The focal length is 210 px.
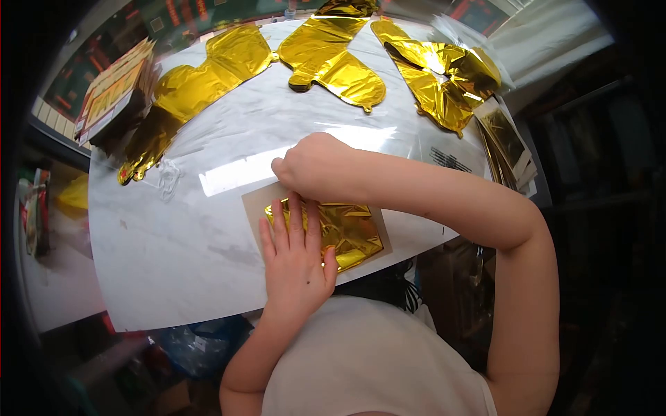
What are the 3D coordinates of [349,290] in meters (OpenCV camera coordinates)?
(0.020, 0.145, 0.431)

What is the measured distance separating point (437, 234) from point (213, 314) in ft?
1.336

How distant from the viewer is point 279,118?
0.317 metres

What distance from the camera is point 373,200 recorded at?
0.658ft

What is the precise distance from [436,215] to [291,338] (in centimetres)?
24.6

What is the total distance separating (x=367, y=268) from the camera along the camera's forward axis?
1.082 ft

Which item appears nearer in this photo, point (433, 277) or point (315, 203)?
point (315, 203)

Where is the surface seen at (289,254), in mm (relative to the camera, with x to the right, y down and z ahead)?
(-70, 46, 283)

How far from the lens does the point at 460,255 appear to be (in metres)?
0.724

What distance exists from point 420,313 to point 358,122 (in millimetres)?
494

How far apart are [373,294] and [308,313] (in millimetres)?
194

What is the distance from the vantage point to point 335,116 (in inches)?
13.28

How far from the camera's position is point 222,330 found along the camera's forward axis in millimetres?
605

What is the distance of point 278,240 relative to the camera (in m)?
0.289

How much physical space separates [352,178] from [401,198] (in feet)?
0.168

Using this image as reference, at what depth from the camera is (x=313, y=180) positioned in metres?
0.215

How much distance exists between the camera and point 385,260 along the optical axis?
1.106 ft

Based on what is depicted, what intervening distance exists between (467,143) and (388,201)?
34.5cm

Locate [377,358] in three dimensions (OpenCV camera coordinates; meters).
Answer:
(0.046, 0.170, 0.223)
